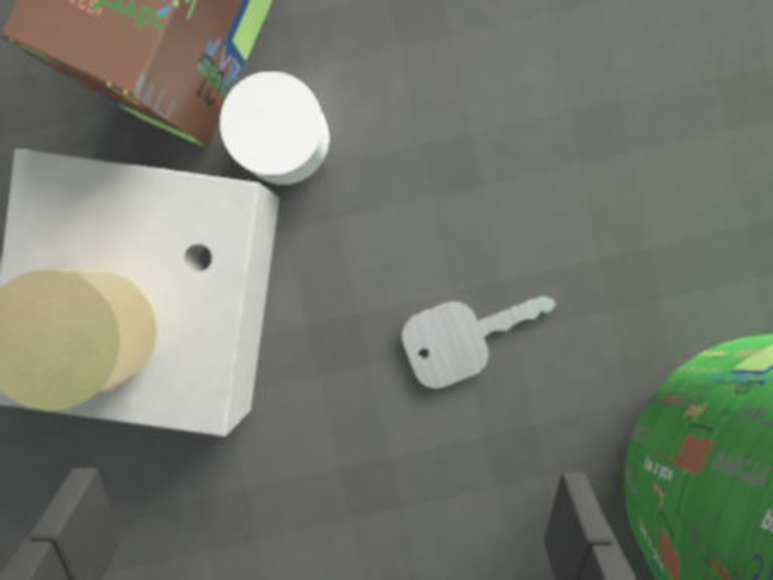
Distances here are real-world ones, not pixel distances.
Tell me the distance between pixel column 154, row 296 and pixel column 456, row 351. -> 4 inches
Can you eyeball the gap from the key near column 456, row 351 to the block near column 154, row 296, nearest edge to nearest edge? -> 2 inches
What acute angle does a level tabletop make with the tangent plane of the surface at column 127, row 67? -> 0 degrees
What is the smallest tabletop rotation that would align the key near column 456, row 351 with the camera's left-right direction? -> 22 degrees
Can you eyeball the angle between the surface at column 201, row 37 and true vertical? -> 0 degrees
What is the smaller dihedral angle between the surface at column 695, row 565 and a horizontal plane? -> 80 degrees
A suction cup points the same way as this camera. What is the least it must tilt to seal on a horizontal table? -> 2 degrees
